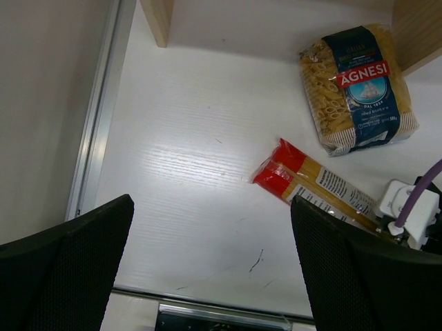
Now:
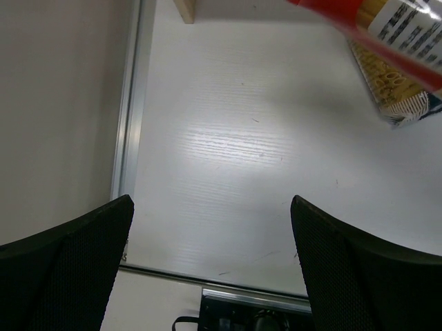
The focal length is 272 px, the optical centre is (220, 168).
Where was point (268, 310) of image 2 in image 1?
[223, 324]
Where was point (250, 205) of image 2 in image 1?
[210, 220]
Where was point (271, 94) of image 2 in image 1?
[234, 119]
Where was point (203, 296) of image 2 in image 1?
[159, 312]
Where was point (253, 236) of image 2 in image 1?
[212, 251]
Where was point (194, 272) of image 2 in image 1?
[151, 287]
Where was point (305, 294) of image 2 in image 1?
[258, 308]
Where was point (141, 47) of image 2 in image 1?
[113, 64]
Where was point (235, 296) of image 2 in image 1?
[192, 310]
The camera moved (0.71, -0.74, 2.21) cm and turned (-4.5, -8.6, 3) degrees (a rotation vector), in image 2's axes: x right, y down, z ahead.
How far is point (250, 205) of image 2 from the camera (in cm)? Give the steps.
Same point in image 1: (210, 220)
Lens distortion: small
Without the rotation = (210, 220) rotated by (4.5, 8.6, -3) degrees = (253, 198)
Parallax in y = 198 - 205 = -7 px, too small to triangulate
Depth by eye ≈ 40.1 cm
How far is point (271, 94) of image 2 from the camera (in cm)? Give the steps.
Same point in image 1: (234, 119)
Lens distortion: small
Without the rotation = (234, 119) rotated by (4.5, 8.6, -3) degrees = (273, 94)
Parallax in x = 273 - 271 = 2 px, too small to triangulate
Depth by eye ≈ 39.7 cm
